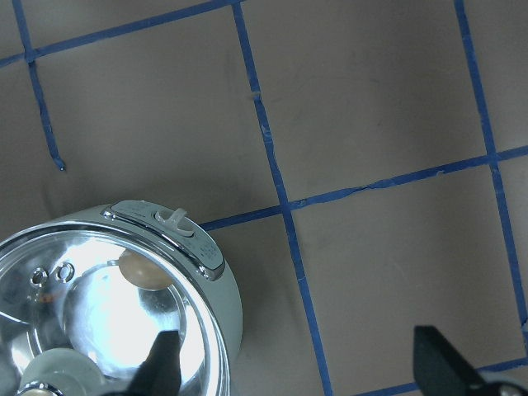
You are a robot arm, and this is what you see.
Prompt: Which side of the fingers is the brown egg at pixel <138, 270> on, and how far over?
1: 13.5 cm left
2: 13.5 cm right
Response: 1

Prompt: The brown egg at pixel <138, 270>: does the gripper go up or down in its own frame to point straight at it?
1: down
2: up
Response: 1

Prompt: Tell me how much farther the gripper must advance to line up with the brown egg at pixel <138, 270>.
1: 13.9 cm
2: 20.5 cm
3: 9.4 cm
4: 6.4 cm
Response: 2

